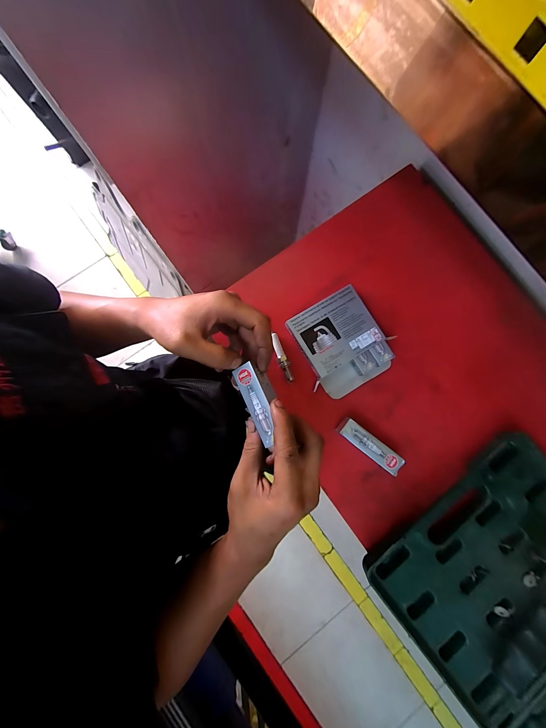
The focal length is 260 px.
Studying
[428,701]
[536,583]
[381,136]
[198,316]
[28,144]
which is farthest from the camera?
[28,144]

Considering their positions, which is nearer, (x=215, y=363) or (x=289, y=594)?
(x=215, y=363)

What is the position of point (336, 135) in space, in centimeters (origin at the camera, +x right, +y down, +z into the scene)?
(12.6, -44.9, 49.4)

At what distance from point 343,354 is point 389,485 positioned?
18.3 centimetres

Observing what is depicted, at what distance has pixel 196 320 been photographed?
0.792 feet

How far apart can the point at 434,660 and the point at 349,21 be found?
0.587 metres

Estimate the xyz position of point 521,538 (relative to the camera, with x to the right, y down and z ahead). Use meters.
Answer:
(0.308, 0.215, 0.319)

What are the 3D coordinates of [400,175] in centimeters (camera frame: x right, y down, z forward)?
(19.5, -28.8, 38.4)

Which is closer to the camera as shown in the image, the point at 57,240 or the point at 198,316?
the point at 198,316

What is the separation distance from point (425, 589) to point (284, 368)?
0.316 m

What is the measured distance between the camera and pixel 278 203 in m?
0.653

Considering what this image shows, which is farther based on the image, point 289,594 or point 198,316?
point 289,594

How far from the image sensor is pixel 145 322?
0.263 m

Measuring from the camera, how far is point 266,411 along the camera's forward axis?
0.252 meters

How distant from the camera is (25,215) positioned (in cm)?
170.6

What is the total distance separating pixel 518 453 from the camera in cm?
33.1

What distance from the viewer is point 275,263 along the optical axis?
0.367 meters

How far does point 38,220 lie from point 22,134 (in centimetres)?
44.8

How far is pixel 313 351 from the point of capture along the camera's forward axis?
337 mm

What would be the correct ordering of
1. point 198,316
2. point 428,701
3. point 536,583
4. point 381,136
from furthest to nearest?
point 428,701 → point 381,136 → point 536,583 → point 198,316

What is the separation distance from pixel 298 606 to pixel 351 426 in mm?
1666

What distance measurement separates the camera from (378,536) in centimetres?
33.2

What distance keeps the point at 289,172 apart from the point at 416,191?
338mm
